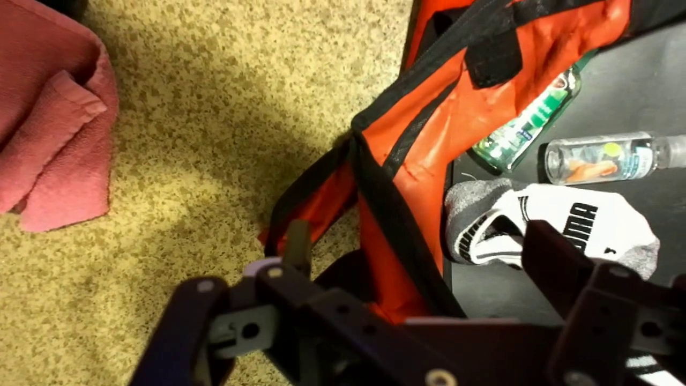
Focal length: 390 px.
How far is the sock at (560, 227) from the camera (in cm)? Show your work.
Actual size ≈ 16.4 cm
Edges: (448, 218), (655, 235)
Size in pixels = √((655 − 448)² + (235 − 218)²) = 208 px
Distance from the camera = focal length × actual size / size in pixels = 390 × 16.4 / 208 = 30.7 cm
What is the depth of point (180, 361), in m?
0.081
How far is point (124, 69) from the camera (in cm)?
33.5
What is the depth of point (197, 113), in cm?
33.6
